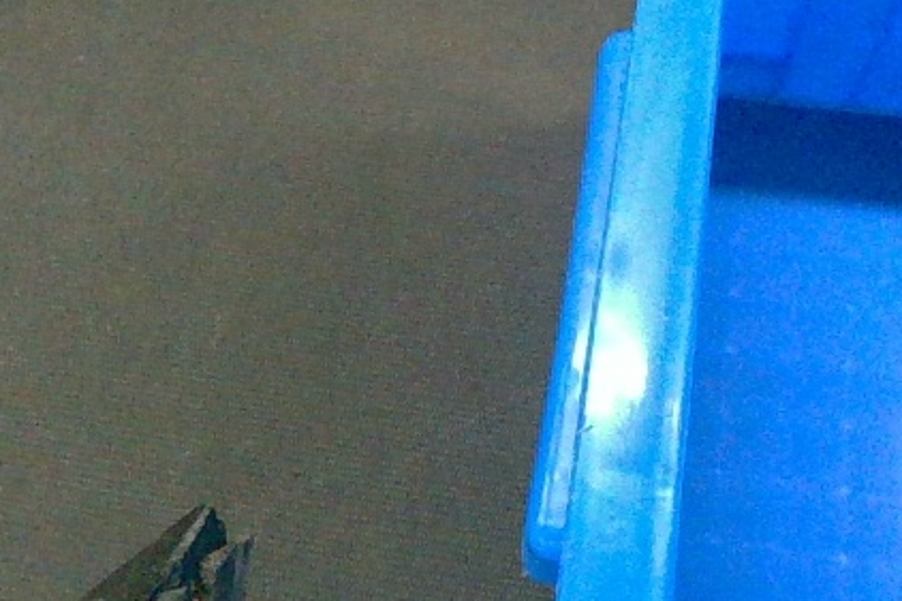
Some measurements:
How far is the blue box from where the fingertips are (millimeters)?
245
